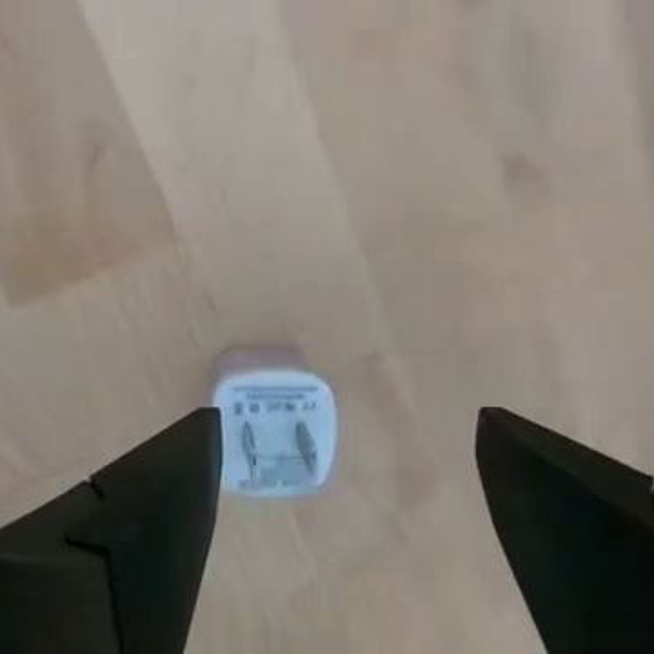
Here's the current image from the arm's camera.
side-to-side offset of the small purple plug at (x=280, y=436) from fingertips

It's 1.3 cm left.

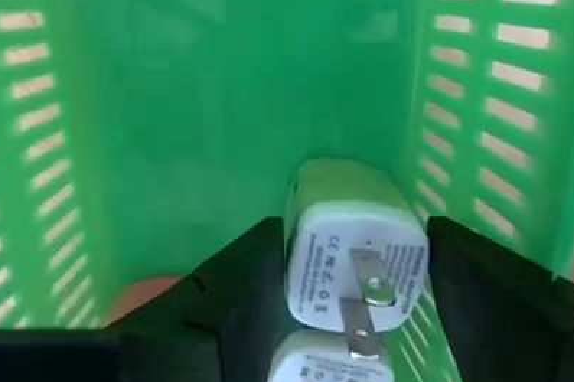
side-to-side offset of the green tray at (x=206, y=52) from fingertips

It's 3.6 cm left.

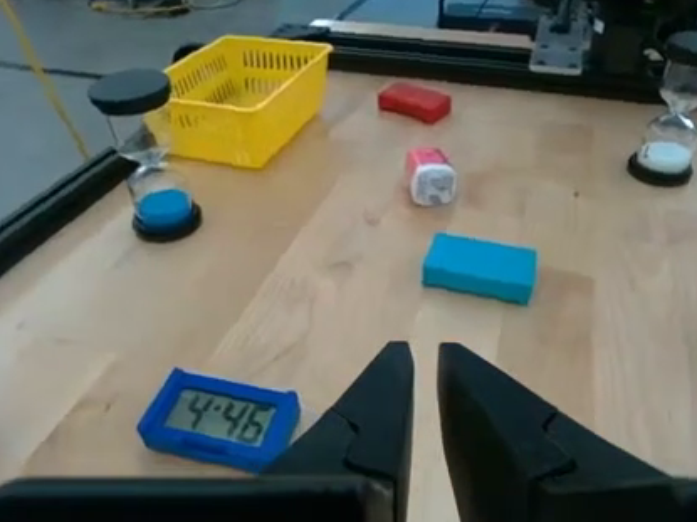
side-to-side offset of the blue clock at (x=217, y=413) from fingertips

It's 7.8 cm left.

